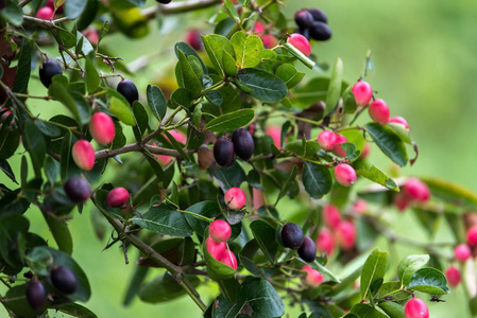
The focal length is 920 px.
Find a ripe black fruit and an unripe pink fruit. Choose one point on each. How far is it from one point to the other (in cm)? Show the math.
Ripe black fruit: pixel (243, 143), depth ≈ 54.1 cm
Unripe pink fruit: pixel (102, 128), depth ≈ 48.9 cm
Offset across the image ≈ 7.5 cm
Depth offset = 54.1 - 48.9 = 5.2 cm
Total distance = √(offset across the image² + depth offset²) = √(7.5² + 5.2²) = 9.1 cm
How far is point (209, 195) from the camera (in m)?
0.614
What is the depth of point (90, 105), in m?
0.496
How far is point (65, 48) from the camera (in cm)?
55.3
